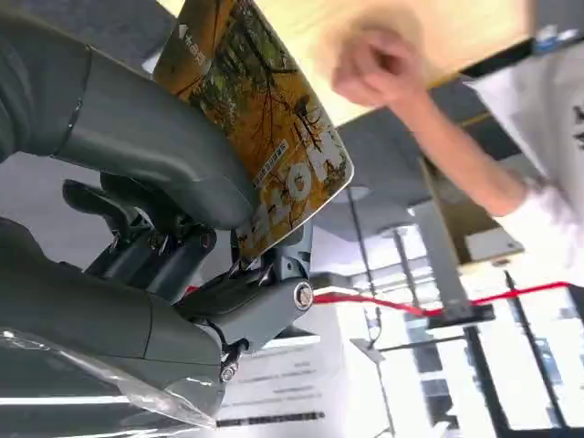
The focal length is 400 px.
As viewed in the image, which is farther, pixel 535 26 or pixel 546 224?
pixel 546 224

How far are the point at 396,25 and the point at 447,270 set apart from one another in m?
2.915

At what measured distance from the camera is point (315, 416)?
4.577 meters

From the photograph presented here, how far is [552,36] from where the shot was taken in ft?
1.746

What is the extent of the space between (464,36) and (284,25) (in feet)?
0.791

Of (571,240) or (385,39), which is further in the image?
(571,240)

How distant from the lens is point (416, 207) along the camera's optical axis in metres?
3.434

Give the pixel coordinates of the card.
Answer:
(265, 119)

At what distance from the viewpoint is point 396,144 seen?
2.353 metres

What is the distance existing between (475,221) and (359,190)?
797 millimetres

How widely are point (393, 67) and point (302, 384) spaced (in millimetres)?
4726

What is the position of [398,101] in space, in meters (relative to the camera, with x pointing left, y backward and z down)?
(-0.136, -0.521, -0.152)

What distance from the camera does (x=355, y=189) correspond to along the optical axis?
2845 millimetres

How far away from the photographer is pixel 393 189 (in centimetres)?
298.0

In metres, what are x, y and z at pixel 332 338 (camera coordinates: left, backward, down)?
(-0.469, -4.684, 1.417)

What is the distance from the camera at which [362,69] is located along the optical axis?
0.466m

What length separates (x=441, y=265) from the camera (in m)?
3.148

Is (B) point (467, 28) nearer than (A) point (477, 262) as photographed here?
Yes
